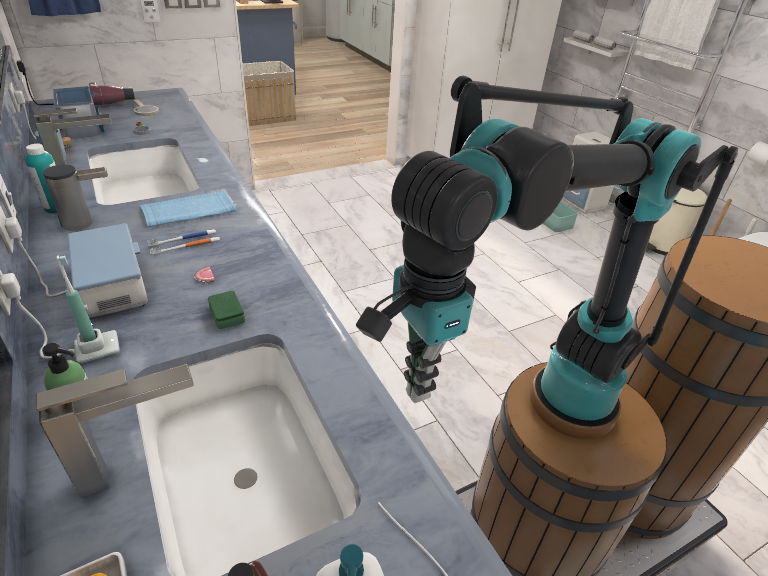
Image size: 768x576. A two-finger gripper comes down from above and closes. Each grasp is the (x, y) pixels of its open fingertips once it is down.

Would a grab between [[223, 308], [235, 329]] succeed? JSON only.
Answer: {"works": false, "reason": "finger_hits_object"}

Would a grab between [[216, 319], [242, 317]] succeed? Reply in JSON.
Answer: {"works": false, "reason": "too_narrow"}

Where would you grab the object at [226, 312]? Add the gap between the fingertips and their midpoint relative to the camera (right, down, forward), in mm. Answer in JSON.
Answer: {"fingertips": [[208, 318], [245, 308]], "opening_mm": 90, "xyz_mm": [-374, 61, 1248]}

